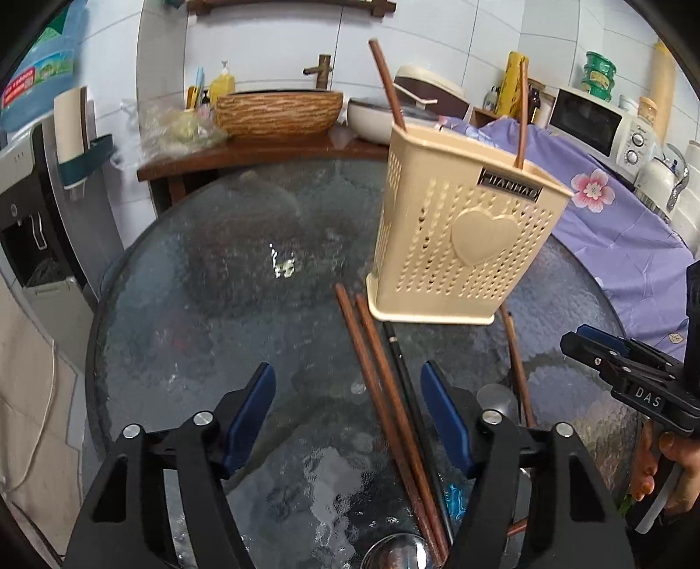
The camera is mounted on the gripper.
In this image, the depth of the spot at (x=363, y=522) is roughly 0.122 meters.
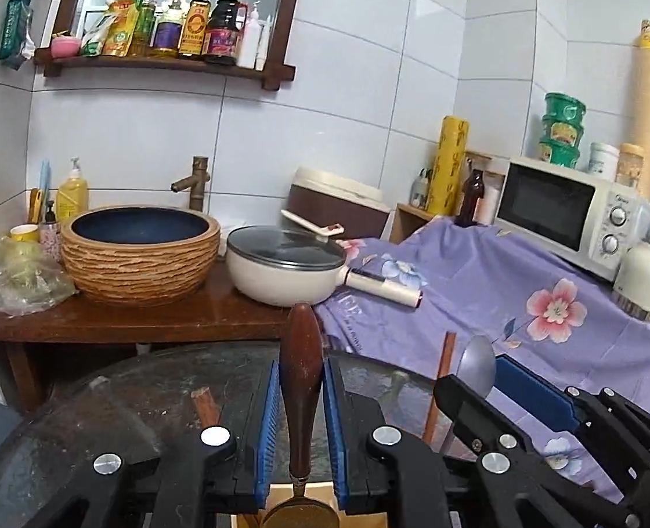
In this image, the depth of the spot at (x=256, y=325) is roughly 0.707 meters.
